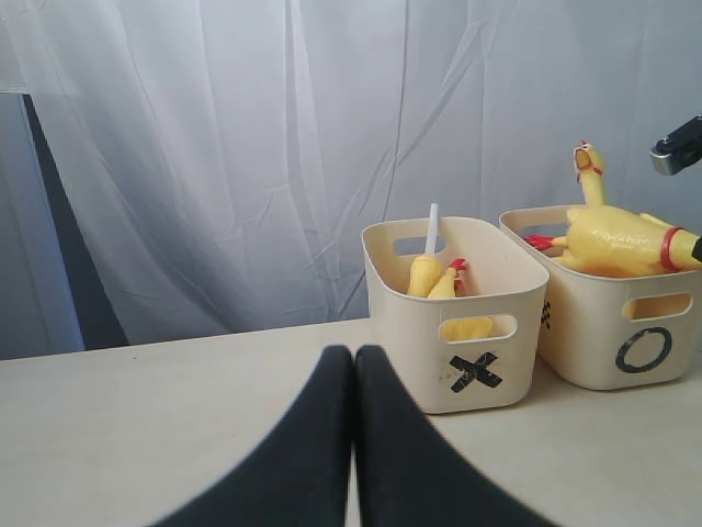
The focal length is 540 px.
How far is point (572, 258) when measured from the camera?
66.3 cm

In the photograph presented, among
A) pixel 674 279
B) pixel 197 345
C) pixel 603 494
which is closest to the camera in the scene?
pixel 603 494

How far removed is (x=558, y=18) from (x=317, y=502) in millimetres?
900

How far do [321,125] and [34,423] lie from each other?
0.531 m

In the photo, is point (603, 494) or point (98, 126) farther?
point (98, 126)

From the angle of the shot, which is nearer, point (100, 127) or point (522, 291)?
point (522, 291)

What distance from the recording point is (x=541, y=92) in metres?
0.858

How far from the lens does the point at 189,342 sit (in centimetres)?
74.7

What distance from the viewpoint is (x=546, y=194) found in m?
0.924

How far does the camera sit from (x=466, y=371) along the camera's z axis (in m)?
0.554

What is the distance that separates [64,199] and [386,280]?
0.580m

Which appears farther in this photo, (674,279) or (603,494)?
(674,279)

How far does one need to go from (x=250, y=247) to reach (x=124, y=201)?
22.6 cm

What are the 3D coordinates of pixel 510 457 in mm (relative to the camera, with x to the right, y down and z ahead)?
(153, 209, 521)

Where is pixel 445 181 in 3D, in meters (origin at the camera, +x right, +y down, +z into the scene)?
(0.157, -0.094, 0.885)

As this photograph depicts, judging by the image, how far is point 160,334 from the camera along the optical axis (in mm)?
1060

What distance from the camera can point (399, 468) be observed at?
0.234 feet

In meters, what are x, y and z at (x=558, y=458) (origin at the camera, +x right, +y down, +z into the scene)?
(0.197, 0.208, 0.517)

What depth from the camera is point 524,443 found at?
1.763ft

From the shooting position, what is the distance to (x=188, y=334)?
1055 millimetres

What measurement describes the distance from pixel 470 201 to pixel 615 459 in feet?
1.568

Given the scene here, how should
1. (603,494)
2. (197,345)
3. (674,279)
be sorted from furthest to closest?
(197,345)
(674,279)
(603,494)

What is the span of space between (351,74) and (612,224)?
16.27 inches
